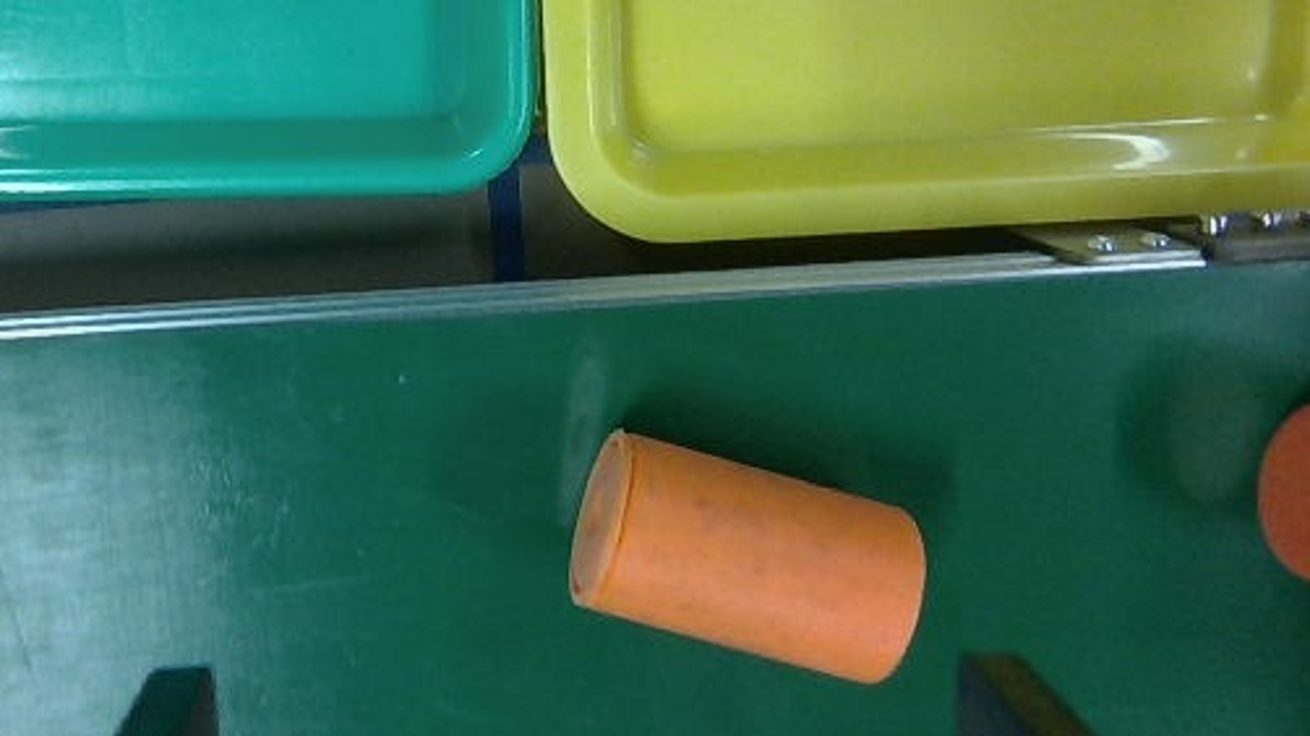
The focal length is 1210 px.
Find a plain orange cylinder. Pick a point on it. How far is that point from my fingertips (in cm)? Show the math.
Where the fingertips would meet: pixel (577, 687), depth ≈ 16.0 cm
Plain orange cylinder: pixel (758, 562), depth ≈ 30.9 cm
Forward = object depth - fingertip depth = 30.9 - 16.0 = 14.9 cm
Right of the fingertips ≈ 5.7 cm
Down from the fingertips ≈ 2.2 cm
Total distance = sqrt(forward^2 + right^2 + down^2) = sqrt(14.9^2 + 5.7^2 + 2.2^2) = 16.1 cm
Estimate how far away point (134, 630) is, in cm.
34.2
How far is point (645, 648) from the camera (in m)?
0.345
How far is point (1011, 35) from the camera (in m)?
0.376
